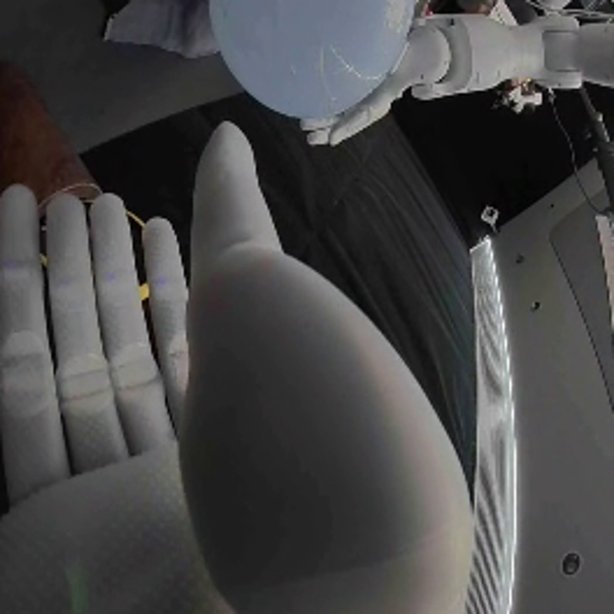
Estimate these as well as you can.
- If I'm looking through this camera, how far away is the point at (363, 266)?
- 1.27 metres
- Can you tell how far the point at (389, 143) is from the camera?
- 2.05 metres
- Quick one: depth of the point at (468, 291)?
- 2.32 metres
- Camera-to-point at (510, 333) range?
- 1.90 metres
